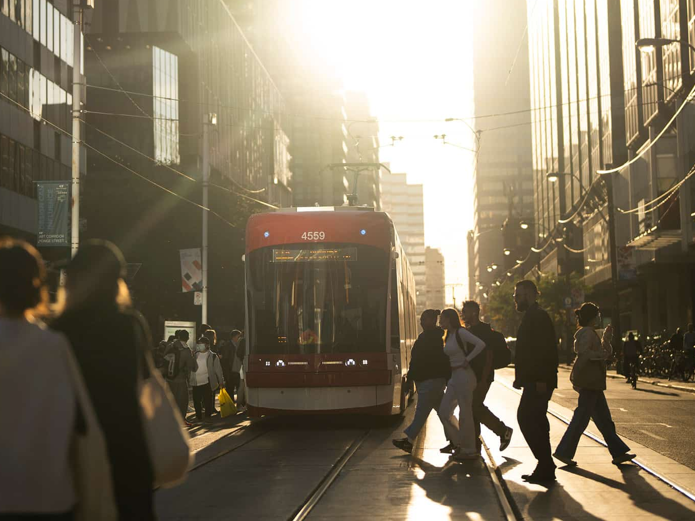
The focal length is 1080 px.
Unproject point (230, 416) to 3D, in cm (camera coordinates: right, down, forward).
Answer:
(-232, 309, 2138)

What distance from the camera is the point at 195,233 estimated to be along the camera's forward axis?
2117 inches

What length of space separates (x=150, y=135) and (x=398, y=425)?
48.0m

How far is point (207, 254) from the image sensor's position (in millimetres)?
45752

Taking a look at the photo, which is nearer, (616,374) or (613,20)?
(616,374)

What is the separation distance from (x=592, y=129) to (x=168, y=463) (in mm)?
67664

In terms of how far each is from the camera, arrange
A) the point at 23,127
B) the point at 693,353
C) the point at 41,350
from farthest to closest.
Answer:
the point at 23,127 → the point at 693,353 → the point at 41,350

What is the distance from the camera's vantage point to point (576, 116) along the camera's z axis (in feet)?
250

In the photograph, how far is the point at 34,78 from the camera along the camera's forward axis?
42614 millimetres

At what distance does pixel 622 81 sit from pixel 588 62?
10.1m

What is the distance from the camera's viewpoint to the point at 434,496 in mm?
9666

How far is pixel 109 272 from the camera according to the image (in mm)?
4144

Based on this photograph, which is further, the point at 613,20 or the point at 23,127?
the point at 613,20

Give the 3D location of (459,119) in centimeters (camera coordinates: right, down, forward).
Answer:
(443, -558, 4261)

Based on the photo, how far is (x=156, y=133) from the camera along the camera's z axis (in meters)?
64.1

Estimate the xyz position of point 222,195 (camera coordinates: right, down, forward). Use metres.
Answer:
(-6.38, -3.33, 55.11)

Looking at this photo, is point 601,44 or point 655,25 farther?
point 601,44

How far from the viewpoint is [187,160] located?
68413mm

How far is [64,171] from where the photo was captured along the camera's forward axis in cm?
4626

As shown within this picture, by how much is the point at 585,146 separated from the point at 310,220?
190ft

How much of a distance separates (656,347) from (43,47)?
87.8 feet

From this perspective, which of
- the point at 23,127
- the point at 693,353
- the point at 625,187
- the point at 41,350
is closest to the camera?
the point at 41,350

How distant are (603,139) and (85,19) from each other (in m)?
30.9
